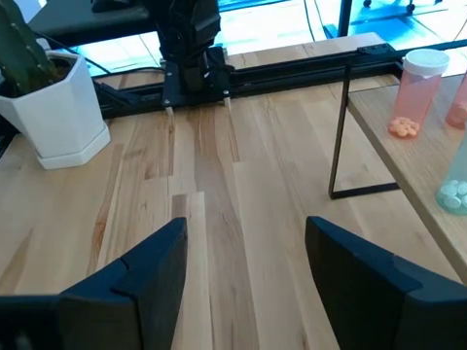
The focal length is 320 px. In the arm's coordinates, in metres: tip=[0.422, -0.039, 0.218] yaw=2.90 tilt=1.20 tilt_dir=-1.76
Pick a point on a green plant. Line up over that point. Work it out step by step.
Green plant: at (8, 49)
Spot straight below the gripper: below the picture
Offset right in the picture ≈ -0.285 m
Offset up in the picture ≈ 0.323 m
Picture right, in the arm's axes = (cos(yaw), sin(yaw)) = (cos(2.90), sin(2.90)) = (-0.971, 0.239)
Picture up, in the arm's axes = (-sin(yaw), cos(yaw)) = (-0.239, -0.971)
Move = offset right × picture right + offset up × picture up = -0.285 × (-0.971, 0.239) + 0.323 × (-0.239, -0.971) = (0.200, -0.382) m
Target = tip + move = (0.422, -0.039) + (0.200, -0.382) = (0.622, -0.421) m
Distance to move = √(0.200² + (-0.382)²) = 0.431 m
Lined up to begin with (within 0.02 m)? 0.431 ≥ 0.02, so no
